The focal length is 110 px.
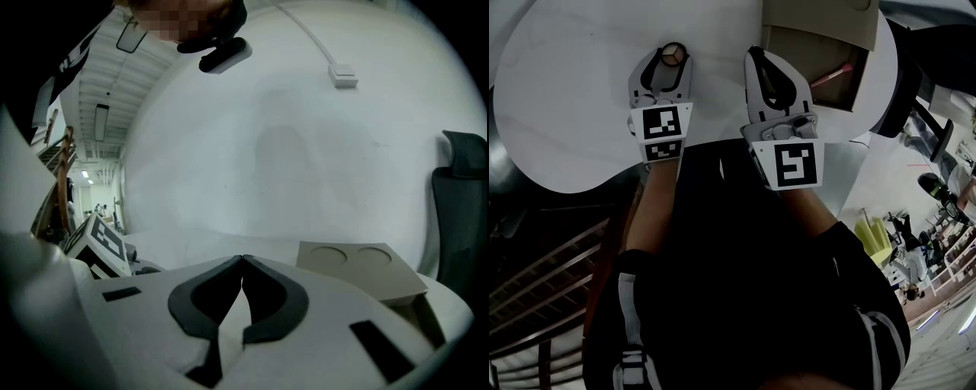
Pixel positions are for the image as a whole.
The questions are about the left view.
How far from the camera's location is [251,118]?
38.6 cm

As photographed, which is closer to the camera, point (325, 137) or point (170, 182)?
point (325, 137)

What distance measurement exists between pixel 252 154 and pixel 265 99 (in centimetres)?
22.3

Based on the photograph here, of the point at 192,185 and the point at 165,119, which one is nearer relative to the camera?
the point at 192,185

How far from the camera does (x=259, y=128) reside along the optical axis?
37.7 cm

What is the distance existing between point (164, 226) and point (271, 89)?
1055mm

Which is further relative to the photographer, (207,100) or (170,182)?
(170,182)

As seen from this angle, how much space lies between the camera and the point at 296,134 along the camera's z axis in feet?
1.06

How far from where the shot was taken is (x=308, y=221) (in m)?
0.33

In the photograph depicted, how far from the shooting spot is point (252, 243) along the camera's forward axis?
39.6 cm

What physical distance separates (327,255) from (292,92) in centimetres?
50.4

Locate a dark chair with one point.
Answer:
[460,198]

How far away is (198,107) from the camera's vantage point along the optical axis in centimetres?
51.0

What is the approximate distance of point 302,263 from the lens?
19.9 cm

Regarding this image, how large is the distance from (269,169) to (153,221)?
41.70 inches

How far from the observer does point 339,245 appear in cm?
22.7

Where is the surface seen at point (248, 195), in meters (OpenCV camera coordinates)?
(0.014, 0.003, 0.420)

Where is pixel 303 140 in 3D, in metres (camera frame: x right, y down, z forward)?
(0.185, -0.169, 0.315)
